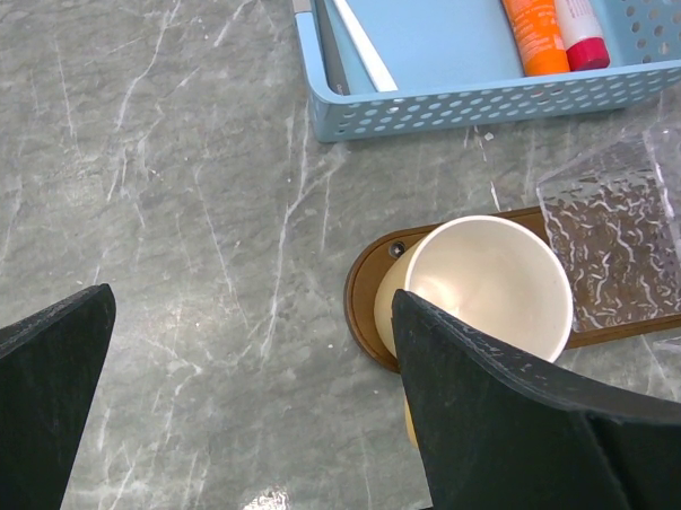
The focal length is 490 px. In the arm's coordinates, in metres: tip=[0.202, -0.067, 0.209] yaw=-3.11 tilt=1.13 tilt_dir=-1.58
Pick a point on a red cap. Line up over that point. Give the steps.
Red cap: at (590, 58)
Going straight down, the gripper lands at: (241, 335)
Error right in the image ≈ 0.260 m
Error up in the image ≈ 0.208 m
Image right, in the arm's axes = (cos(yaw), sin(yaw)) = (cos(-3.11), sin(-3.11)) = (-1.000, -0.032)
Image up, in the arm's axes = (-sin(yaw), cos(yaw)) = (0.032, -1.000)
Move = error right * image right + error up * image up = 0.260 * (-1.000, -0.032) + 0.208 * (0.032, -1.000) = (-0.253, -0.216) m
Goal = tip + move = (0.202, -0.067) + (-0.253, -0.216) = (-0.051, -0.283) m
Length of the move = sqrt((-0.253)^2 + (-0.216)^2) = 0.333 m
Lined up before moving (within 0.02 m)? 0.333 >= 0.02, so no
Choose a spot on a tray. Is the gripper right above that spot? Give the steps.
Tray: at (369, 267)
Going straight down, the gripper lands at: (241, 335)
Error right in the image ≈ 0.085 m
Error up in the image ≈ 0.044 m
Image right, in the arm's axes = (cos(yaw), sin(yaw)) = (cos(-3.11), sin(-3.11)) = (-1.000, -0.032)
Image up, in the arm's axes = (-sin(yaw), cos(yaw)) = (0.032, -1.000)
Move = error right * image right + error up * image up = 0.085 * (-1.000, -0.032) + 0.044 * (0.032, -1.000) = (-0.084, -0.047) m
Goal = tip + move = (0.202, -0.067) + (-0.084, -0.047) = (0.118, -0.114) m
Length of the move = sqrt((-0.084)^2 + (-0.047)^2) = 0.096 m
Lined up (within 0.02 m)? 0.096 >= 0.02, so no
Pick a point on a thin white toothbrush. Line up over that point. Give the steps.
Thin white toothbrush: at (376, 70)
Going straight down, the gripper lands at: (241, 335)
Error right in the image ≈ 0.100 m
Error up in the image ≈ 0.203 m
Image right, in the arm's axes = (cos(yaw), sin(yaw)) = (cos(-3.11), sin(-3.11)) = (-1.000, -0.032)
Image up, in the arm's axes = (-sin(yaw), cos(yaw)) = (0.032, -1.000)
Move = error right * image right + error up * image up = 0.100 * (-1.000, -0.032) + 0.203 * (0.032, -1.000) = (-0.094, -0.206) m
Goal = tip + move = (0.202, -0.067) + (-0.094, -0.206) = (0.108, -0.273) m
Length of the move = sqrt((-0.094)^2 + (-0.206)^2) = 0.226 m
Lined up before moving (within 0.02 m)? 0.226 >= 0.02, so no
